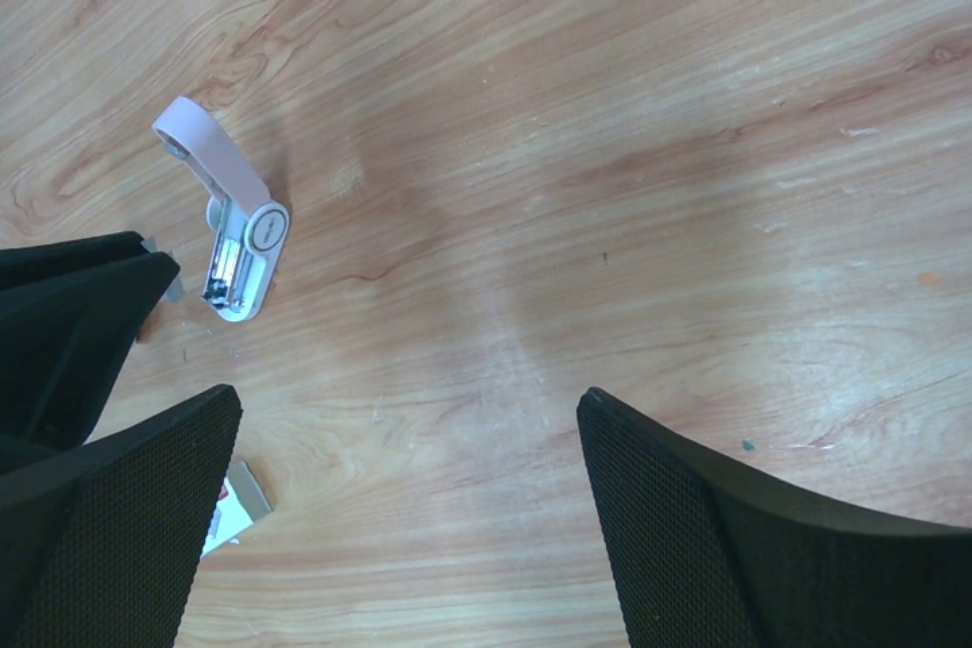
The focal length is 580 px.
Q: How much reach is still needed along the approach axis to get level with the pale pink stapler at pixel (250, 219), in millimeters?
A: About 115 millimeters
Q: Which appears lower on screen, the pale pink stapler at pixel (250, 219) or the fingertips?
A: The fingertips
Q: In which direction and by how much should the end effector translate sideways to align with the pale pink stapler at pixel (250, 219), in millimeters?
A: 72 millimeters left
